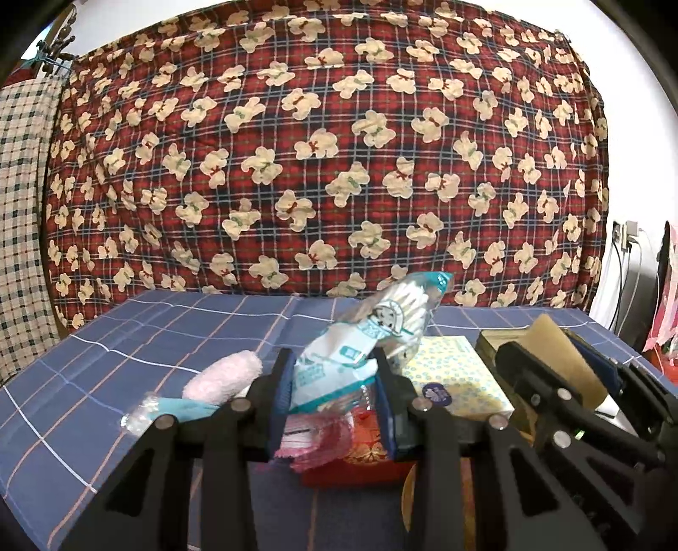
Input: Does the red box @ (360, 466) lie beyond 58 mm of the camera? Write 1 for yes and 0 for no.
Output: 1
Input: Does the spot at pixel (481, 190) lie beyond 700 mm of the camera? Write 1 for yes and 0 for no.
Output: 0
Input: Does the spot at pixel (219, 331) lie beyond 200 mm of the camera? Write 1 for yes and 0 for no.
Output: 1
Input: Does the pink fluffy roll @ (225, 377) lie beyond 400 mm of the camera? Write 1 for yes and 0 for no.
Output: 0
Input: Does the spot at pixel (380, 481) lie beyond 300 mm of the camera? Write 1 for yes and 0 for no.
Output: 0
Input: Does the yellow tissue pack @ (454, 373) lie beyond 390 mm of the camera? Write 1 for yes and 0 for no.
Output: 0
